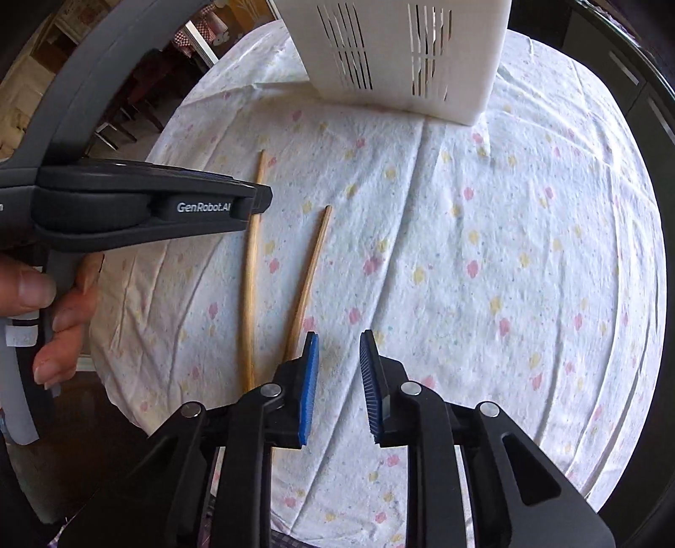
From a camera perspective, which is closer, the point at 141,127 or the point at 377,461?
the point at 377,461

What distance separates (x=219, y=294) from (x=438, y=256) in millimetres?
145

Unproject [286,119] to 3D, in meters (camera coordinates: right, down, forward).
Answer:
(-0.042, -0.136, 0.190)

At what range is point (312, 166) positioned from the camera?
0.173 metres

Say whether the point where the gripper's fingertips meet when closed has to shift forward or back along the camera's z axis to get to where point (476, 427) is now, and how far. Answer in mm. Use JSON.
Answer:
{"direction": "back", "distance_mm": 69}

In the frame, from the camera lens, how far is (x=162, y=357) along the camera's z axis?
0.170m

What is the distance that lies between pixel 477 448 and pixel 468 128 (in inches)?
7.74

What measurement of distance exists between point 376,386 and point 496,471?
50mm

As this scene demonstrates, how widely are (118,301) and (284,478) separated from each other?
8.91 inches

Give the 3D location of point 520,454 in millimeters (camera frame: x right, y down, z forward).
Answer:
(52, 49, 46)

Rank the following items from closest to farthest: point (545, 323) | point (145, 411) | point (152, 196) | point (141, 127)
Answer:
point (152, 196) → point (545, 323) → point (145, 411) → point (141, 127)

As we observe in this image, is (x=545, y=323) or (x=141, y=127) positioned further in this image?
(x=141, y=127)

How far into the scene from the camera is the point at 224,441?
0.064 meters

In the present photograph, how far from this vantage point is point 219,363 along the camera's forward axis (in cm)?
15.9

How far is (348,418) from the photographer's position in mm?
134

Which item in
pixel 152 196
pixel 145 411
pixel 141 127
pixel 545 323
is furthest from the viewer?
pixel 141 127

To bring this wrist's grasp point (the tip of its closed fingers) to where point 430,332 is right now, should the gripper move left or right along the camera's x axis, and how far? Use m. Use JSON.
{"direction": "right", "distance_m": 0.051}

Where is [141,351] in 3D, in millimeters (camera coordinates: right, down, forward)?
(-173, 65, 177)

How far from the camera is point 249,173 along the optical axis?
0.610 feet

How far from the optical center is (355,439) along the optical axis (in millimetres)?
130

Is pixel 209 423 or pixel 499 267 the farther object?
pixel 499 267

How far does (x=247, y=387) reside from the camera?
149 mm

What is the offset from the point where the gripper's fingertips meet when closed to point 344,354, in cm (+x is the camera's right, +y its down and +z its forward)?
(0.4, 0.6, 1.3)

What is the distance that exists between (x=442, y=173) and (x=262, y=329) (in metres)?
0.153

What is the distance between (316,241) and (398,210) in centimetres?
5.4

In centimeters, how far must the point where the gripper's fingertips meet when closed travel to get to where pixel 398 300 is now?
4.3

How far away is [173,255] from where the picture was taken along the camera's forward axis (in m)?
0.187
